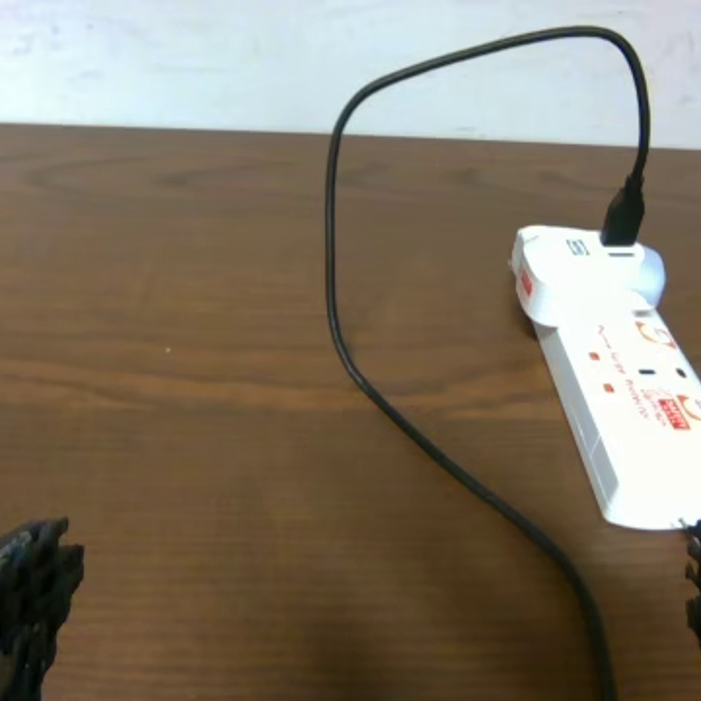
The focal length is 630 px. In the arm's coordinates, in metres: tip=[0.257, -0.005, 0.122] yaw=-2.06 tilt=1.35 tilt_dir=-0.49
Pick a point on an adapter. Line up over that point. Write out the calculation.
Adapter: at (670, 470)
Going straight down, the gripper lands: below the image
Error right in the image ≈ 0.116 m
Error up in the image ≈ 0.108 m
Image right, in the arm's axes = (cos(yaw), sin(yaw)) = (cos(-2.06), sin(-2.06)) = (-0.470, -0.883)
Image up, in the arm's axes = (-sin(yaw), cos(yaw)) = (0.883, -0.470)
Move = error right × image right + error up × image up = 0.116 × (-0.470, -0.883) + 0.108 × (0.883, -0.470) = (0.041, -0.153) m
Target = tip + move = (0.257, -0.005) + (0.041, -0.153) = (0.298, -0.158) m
Length of the move = √(0.041² + (-0.153)²) = 0.158 m
Lined up to begin with (within 0.02 m)? 0.158 ≥ 0.02, so no
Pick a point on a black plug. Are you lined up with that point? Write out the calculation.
Black plug: at (622, 222)
Going straight down, the gripper lands: below the image
Error right in the image ≈ 0.123 m
Error up in the image ≈ 0.227 m
Image right, in the arm's axes = (cos(yaw), sin(yaw)) = (cos(-2.06), sin(-2.06)) = (-0.470, -0.883)
Image up, in the arm's axes = (-sin(yaw), cos(yaw)) = (0.883, -0.470)
Move = error right × image right + error up × image up = 0.123 × (-0.470, -0.883) + 0.227 × (0.883, -0.470) = (0.143, -0.215) m
Target = tip + move = (0.257, -0.005) + (0.143, -0.215) = (0.400, -0.220) m
Length of the move = √(0.143² + (-0.215)²) = 0.258 m
Lined up (within 0.02 m)? 0.258 ≥ 0.02, so no
